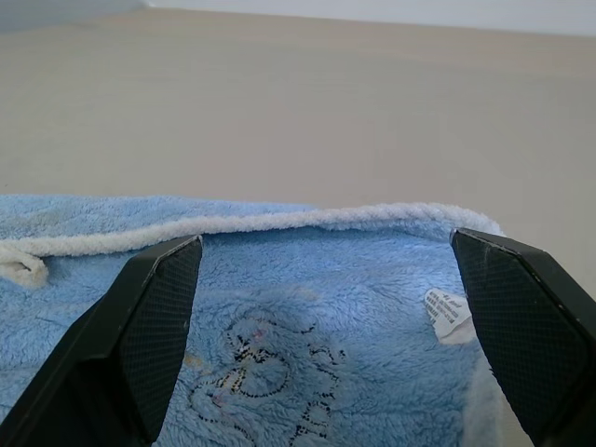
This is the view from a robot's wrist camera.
From where the picture was taken, point <36, 169> is about 23.6 cm away.
From where the picture was taken, point <337, 74> is about 34.8 cm away.
From where the picture was taken, point <467, 311> is about 11.8 cm away.
From where the picture was taken, point <102, 232> is about 16.6 cm away.
From where the picture was taken, point <490, 271> is about 8.4 cm away.
From where the picture was taken, point <138, 121> is about 28.5 cm away.
From the lens, point <197, 157> is about 23.4 cm away.
The vector from point <102, 232> to point <490, 271> has a length of 15.6 cm.
